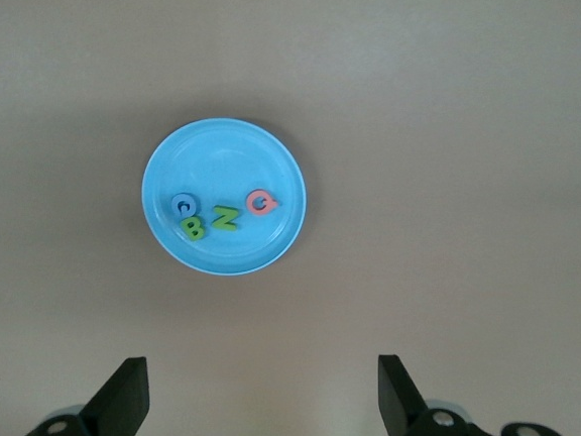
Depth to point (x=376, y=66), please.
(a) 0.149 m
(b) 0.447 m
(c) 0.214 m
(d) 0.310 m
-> b
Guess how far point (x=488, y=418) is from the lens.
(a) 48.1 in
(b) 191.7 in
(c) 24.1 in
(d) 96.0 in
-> c
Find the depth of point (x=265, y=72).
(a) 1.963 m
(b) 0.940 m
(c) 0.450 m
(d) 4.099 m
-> c
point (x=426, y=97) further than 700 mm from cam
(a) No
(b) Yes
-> a
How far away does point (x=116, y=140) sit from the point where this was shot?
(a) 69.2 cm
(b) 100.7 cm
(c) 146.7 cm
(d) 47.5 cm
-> d
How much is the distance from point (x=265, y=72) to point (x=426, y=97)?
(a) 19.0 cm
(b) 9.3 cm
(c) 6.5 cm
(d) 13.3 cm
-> a
